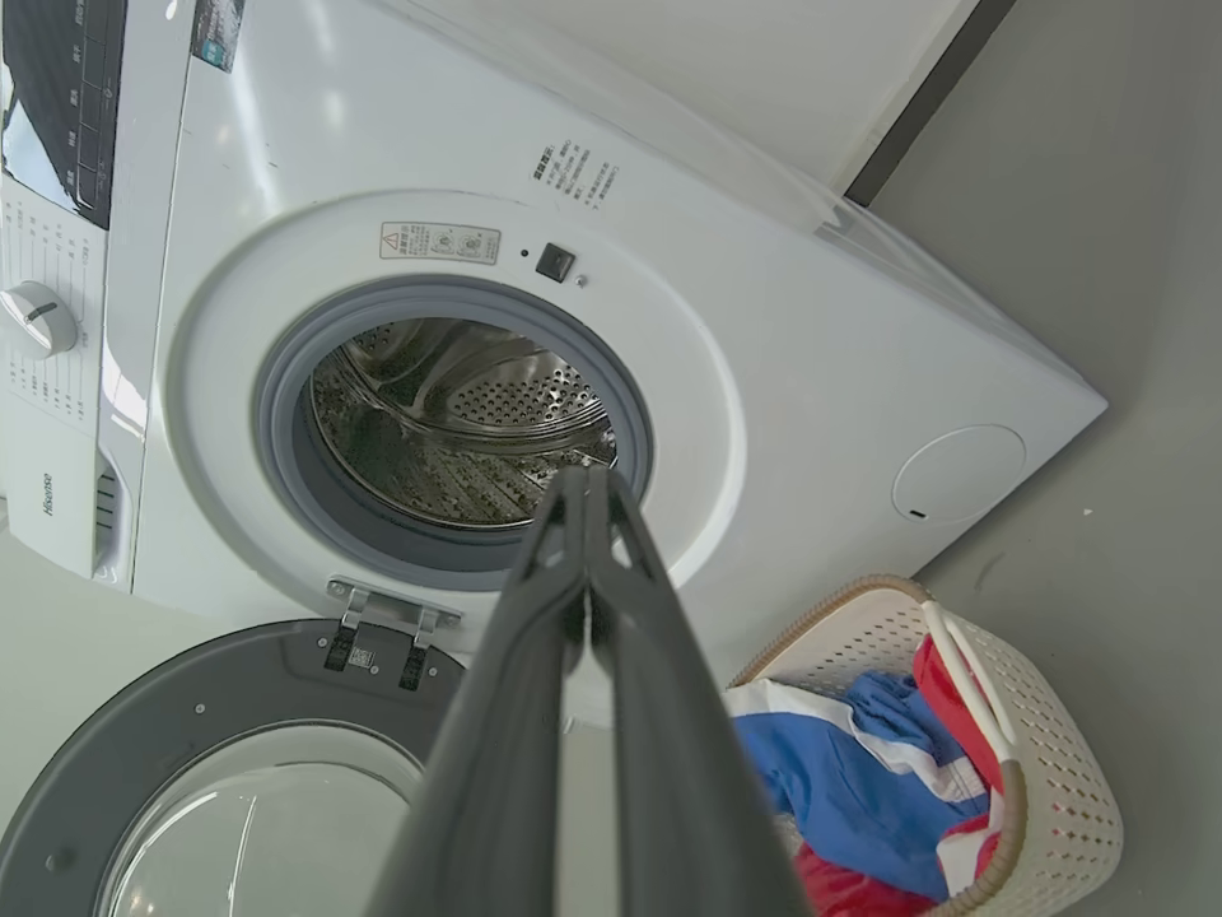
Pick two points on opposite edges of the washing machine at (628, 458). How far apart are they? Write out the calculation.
Actual size ≈ 90.8 cm
Endpoints: (6, 456), (1046, 460)
Apparent size = sqrt((1046 - 6)^2 + (460 - 456)^2) = 1040 px
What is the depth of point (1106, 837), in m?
0.39
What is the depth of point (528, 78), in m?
0.36
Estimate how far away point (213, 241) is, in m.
0.41
